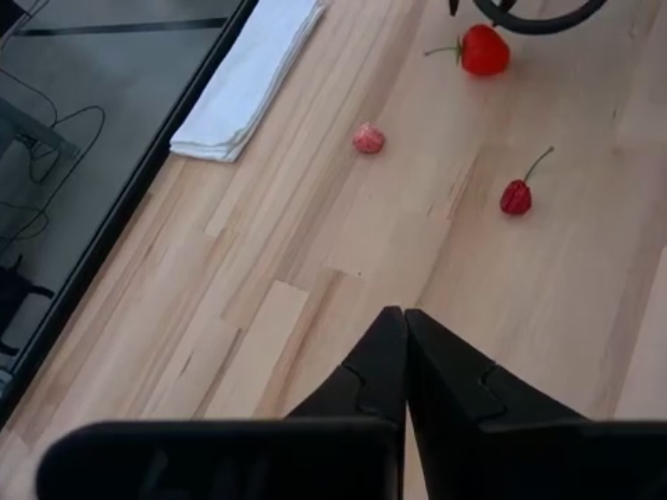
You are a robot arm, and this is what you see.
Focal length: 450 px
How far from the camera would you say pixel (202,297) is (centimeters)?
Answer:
That's 44 cm.
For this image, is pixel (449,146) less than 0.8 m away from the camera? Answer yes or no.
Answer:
Yes.
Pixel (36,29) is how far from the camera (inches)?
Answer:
Estimated at 161 in.
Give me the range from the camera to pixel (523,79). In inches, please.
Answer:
It's 15 in away.
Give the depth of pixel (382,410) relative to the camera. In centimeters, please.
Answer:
I'd estimate 6 cm.
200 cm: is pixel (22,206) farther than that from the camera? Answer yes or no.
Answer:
Yes.
